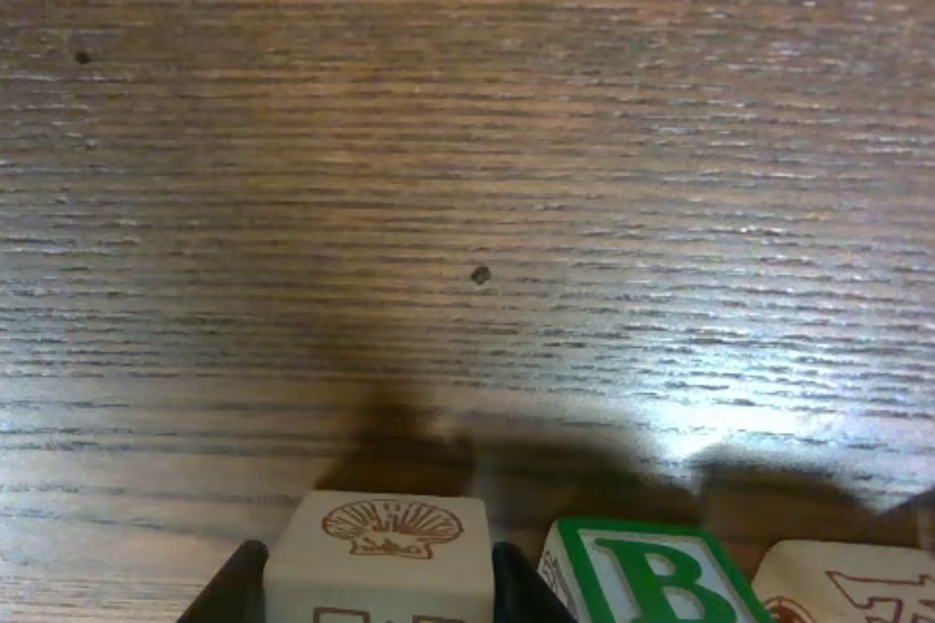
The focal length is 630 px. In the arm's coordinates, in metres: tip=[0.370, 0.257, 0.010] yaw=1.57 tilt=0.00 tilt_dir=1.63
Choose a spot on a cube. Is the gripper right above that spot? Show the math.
Cube: pixel (378, 569)
Where the gripper would land: (374, 576)
Error right in the image ~ 0.001 m
Error up in the image ~ 0.010 m
Image right, in the arm's axes = (cos(yaw), sin(yaw)) = (cos(1.57), sin(1.57)) = (0.001, 1.000)
Image up, in the arm's axes = (-sin(yaw), cos(yaw)) = (-1.000, 0.001)
Move = error right * image right + error up * image up = 0.001 * (0.001, 1.000) + 0.010 * (-1.000, 0.001) = (-0.010, 0.001) m
New position = tip + move = (0.370, 0.257) + (-0.010, 0.001) = (0.360, 0.258) m
Length of the move = sqrt((-0.010)**2 + 0.001**2) = 0.010 m
Lined up (within 0.02 m)? 0.010 < 0.02, so yes
